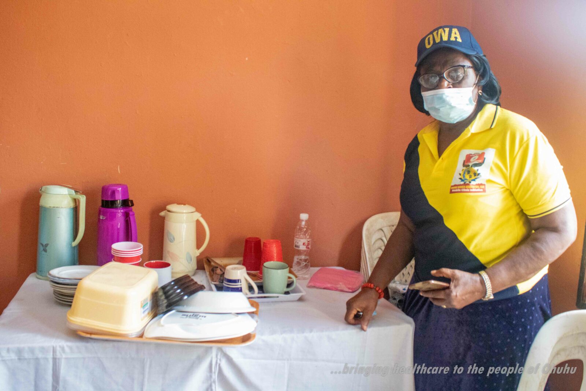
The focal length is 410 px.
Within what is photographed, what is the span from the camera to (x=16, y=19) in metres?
1.47

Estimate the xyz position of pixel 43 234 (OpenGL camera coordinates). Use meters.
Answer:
(-0.88, -0.14, -1.45)

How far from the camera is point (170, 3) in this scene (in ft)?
5.26

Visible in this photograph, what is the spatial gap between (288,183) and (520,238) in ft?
3.17

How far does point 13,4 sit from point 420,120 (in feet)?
5.69

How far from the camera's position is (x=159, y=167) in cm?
166

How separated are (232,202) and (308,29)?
0.82m

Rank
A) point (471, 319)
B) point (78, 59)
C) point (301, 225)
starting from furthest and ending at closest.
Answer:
point (301, 225) > point (78, 59) > point (471, 319)

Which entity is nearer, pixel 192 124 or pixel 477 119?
pixel 477 119

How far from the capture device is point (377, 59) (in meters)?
1.91

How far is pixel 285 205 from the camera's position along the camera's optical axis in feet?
6.03

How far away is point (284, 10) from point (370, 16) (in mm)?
415

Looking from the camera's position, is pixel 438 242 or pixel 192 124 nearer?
pixel 438 242

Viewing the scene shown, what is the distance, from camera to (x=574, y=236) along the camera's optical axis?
3.51 feet

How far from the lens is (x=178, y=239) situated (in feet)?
5.02

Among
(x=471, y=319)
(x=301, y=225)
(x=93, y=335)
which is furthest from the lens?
(x=301, y=225)

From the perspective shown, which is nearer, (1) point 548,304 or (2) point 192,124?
(1) point 548,304

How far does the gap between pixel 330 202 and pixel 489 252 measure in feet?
2.84

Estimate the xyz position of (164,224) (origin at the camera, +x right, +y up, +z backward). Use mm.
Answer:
(-489, -110, -1568)

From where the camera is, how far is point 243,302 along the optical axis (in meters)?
1.11

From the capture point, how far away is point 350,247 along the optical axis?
196 cm

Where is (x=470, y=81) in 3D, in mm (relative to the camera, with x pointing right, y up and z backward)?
(529, 339, -1222)

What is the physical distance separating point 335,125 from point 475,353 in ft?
3.59
